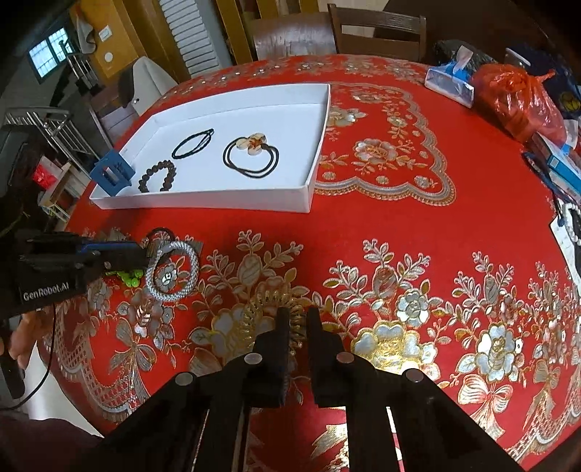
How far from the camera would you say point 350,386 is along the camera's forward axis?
6.1 cm

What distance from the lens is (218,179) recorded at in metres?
0.22

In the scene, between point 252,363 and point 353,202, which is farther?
point 353,202

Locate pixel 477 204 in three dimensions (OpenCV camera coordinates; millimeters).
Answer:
(190, -54, 167)

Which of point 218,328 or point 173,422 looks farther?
point 218,328

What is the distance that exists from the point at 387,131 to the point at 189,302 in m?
0.28

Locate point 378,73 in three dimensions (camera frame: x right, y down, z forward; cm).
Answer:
(17.5, -37.6, 31.7)

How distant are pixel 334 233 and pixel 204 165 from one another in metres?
0.18

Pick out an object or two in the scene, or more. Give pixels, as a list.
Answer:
- gold spiral hair tie [264,308]

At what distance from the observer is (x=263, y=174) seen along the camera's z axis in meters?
0.21

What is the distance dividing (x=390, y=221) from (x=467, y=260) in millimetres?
79

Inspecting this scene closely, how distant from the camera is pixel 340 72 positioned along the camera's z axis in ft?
1.08

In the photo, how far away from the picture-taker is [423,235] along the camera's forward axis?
0.537 ft

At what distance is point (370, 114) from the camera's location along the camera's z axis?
244 mm

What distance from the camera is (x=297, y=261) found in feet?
0.56

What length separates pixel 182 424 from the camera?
0.141 ft

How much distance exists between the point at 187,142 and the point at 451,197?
1.133 feet

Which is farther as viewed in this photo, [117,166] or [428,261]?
[117,166]
